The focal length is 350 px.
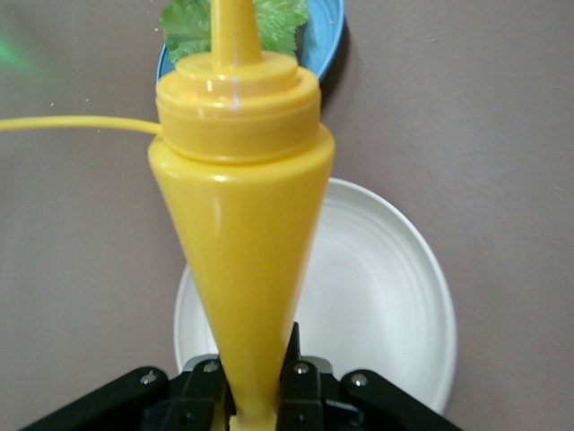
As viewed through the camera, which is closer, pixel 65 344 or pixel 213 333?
pixel 213 333

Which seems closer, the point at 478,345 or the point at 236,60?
the point at 236,60

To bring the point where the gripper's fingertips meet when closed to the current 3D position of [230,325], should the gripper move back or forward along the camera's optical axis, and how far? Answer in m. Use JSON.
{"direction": "back", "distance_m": 0.064}

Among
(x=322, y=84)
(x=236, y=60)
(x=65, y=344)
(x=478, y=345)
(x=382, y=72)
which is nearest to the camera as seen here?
(x=236, y=60)

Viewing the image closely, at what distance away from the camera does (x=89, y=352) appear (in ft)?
1.08

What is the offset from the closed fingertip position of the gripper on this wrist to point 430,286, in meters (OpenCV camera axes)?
(0.101, -0.015, 0.059)

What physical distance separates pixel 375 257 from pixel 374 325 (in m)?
0.05

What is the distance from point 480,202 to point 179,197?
8.44 inches

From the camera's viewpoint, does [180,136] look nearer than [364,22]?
Yes

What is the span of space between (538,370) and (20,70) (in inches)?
30.39

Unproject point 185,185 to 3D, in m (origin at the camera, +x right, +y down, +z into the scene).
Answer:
(-0.024, -0.007, 0.079)

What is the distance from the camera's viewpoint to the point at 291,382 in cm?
10.9

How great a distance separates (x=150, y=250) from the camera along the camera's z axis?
0.33 m

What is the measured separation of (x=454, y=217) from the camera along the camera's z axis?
23.5cm

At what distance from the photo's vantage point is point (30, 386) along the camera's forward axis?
1.138 ft

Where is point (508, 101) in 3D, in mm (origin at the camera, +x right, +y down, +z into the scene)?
(154, -81, 241)

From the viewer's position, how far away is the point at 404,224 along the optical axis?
23.8cm

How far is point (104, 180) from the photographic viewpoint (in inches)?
15.20

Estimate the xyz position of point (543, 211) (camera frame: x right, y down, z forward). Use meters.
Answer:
(0.159, -0.003, 0.215)

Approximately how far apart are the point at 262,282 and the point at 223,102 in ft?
0.15

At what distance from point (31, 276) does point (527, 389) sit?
0.47m

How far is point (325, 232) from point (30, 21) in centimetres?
67.8

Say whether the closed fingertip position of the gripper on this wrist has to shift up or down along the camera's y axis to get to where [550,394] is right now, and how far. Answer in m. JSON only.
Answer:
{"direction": "down", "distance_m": 0.039}

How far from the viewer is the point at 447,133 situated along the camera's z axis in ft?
0.83

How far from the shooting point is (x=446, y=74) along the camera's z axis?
0.27 m

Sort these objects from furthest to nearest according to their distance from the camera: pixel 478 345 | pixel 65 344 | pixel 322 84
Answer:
1. pixel 65 344
2. pixel 322 84
3. pixel 478 345

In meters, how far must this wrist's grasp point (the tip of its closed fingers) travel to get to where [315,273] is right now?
0.10
